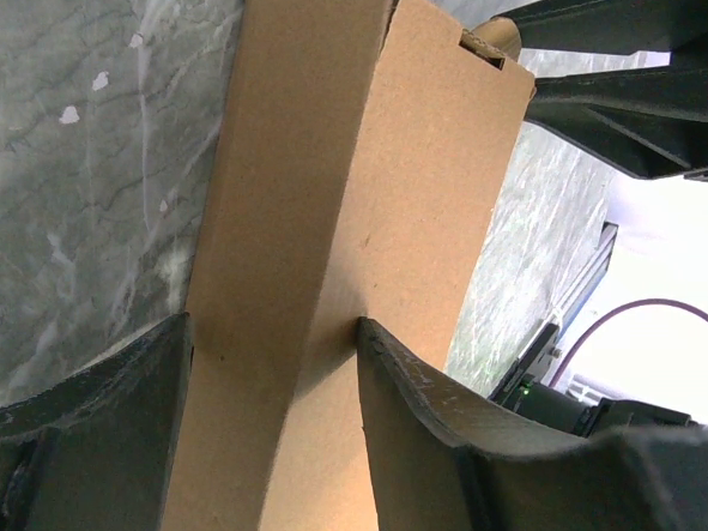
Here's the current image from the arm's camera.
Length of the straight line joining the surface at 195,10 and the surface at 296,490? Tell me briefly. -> Just about 13.4 centimeters.
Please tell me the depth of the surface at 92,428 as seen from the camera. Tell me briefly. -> Estimated at 7.3 centimeters.
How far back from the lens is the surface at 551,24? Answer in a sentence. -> The surface at 551,24 sits about 19.8 centimeters away.
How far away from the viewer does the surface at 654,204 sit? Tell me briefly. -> 64.5 centimeters from the camera.
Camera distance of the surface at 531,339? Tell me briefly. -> 54.5 centimeters, roughly.
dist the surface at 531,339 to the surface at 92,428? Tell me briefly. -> roughly 52.1 centimeters
